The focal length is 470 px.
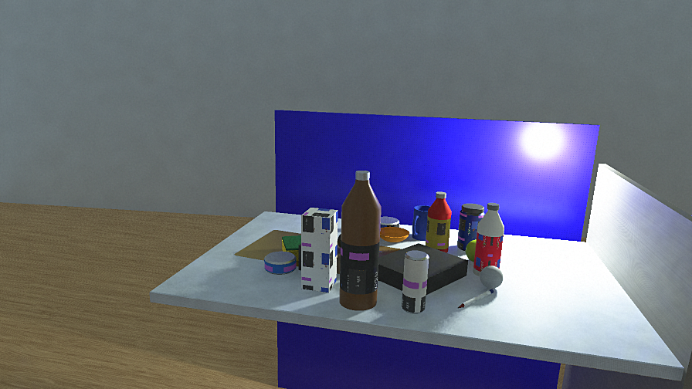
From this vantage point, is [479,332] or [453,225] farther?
[453,225]

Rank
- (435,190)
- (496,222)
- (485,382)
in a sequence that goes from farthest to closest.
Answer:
(485,382) > (435,190) > (496,222)

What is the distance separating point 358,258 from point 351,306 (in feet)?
0.40

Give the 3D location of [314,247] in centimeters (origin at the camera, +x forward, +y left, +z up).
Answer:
(111.4, 7.5, -12.6)

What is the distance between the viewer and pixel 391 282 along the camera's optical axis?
3.858 ft

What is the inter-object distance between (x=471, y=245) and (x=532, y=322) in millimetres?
333

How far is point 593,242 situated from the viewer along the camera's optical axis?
1.47 meters

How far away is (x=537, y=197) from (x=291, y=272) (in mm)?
958

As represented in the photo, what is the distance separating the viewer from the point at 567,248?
57.94 inches

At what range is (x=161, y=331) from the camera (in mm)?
2565

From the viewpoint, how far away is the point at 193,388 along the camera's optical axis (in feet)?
6.94

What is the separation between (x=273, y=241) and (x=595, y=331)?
90.4 cm

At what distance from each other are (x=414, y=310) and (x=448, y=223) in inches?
16.23

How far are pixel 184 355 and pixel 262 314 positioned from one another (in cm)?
153.9

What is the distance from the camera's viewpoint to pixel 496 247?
4.002 feet

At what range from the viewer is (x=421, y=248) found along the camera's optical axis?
131.7 centimetres

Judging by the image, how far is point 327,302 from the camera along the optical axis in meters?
1.08

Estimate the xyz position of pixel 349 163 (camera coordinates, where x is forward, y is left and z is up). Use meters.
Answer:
(1.805, -0.013, 0.121)

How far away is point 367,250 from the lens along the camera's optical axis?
40.13 inches

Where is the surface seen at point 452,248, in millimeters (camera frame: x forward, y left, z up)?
(1452, -333, -167)

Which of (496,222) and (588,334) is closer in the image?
(588,334)

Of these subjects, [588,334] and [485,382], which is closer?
[588,334]

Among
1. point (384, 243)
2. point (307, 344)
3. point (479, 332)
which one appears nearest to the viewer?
point (479, 332)
